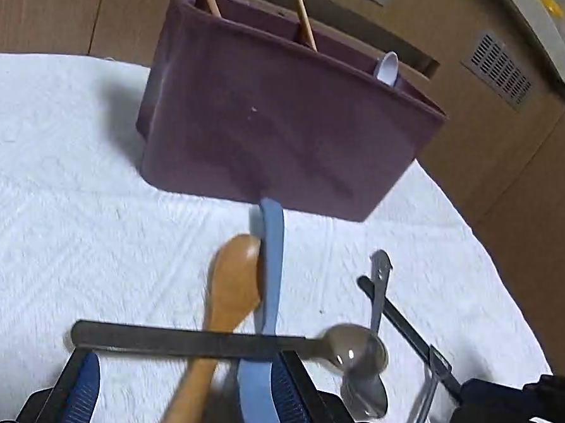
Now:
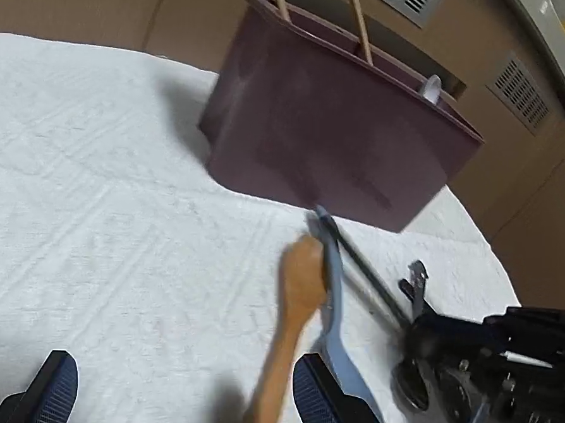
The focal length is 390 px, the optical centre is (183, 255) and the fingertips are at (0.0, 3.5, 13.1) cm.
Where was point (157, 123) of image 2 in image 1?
[91, 127]
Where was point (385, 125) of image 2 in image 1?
[335, 111]
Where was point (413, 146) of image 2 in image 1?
[370, 130]
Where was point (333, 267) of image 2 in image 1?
[269, 266]
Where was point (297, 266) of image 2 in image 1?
[229, 267]
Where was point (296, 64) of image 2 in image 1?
[222, 55]
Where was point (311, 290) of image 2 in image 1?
[242, 292]
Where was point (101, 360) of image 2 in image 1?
[8, 375]
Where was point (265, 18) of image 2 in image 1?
[180, 9]
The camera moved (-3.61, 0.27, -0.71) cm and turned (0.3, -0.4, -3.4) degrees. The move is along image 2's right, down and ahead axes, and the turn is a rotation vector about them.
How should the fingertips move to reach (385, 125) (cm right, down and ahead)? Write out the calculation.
Same point in image 1: (335, 111)
Lens distortion: too large to triangulate
Estimated depth: about 19.7 cm
Right of the camera: about 11.9 cm
Down from the camera: about -7.6 cm
From the fingertips = (right, down, depth) - fingertips = (11.9, -7.6, 19.7) - (0.0, 3.5, 13.1) = (11.9, -11.1, 6.6) cm
Between the fingers? no
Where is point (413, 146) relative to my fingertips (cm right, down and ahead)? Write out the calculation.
Same point in image 1: (370, 130)
Lens distortion: too large to triangulate
Estimated depth: about 21.0 cm
Right of the camera: about 14.7 cm
Down from the camera: about -6.9 cm
From the fingertips = (right, down, depth) - fingertips = (14.7, -6.9, 21.0) - (0.0, 3.5, 13.1) = (14.7, -10.4, 7.9) cm
Between the fingers? no
